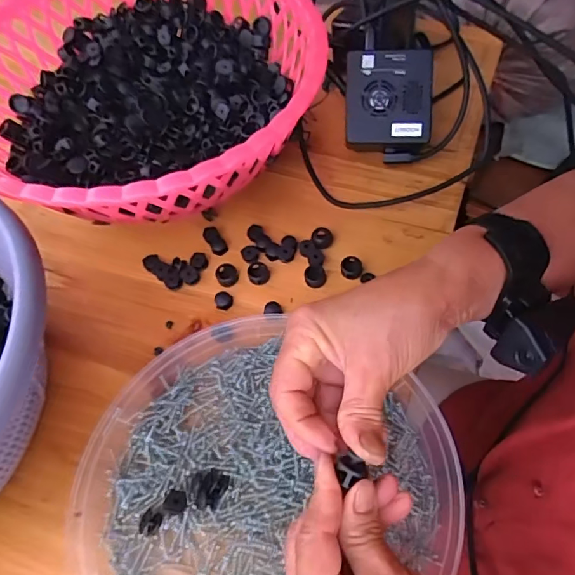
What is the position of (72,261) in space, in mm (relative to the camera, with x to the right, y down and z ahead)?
(-180, -20, 437)

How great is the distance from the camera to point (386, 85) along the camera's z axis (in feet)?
1.37

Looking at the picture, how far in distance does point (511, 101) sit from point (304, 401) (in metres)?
0.67

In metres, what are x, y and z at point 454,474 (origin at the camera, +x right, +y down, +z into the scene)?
(0.107, 0.120, 0.298)

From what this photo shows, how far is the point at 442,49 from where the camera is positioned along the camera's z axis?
0.55 m

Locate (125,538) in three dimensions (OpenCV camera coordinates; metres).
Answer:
(-0.097, 0.154, 0.305)

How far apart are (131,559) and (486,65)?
0.58 metres

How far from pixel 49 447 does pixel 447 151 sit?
41.1 centimetres

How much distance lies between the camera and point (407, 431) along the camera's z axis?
31.7cm

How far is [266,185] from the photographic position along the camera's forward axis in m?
0.46

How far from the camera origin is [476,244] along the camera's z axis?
28.0cm

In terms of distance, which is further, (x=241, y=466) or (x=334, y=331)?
(x=241, y=466)

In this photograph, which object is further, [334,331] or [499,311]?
[499,311]

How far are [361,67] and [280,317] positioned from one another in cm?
22.5

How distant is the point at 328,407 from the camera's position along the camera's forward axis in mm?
284

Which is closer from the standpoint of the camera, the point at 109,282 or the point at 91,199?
the point at 91,199

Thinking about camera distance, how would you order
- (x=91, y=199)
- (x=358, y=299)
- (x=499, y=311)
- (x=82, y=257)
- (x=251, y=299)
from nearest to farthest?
(x=358, y=299), (x=499, y=311), (x=91, y=199), (x=251, y=299), (x=82, y=257)

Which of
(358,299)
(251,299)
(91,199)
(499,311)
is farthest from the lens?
(251,299)

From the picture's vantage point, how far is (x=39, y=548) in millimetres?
319

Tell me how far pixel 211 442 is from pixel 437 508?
151 mm

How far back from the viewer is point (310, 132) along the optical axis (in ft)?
1.61

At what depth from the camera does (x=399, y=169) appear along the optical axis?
17.75 inches

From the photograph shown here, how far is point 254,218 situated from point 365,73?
15.4cm
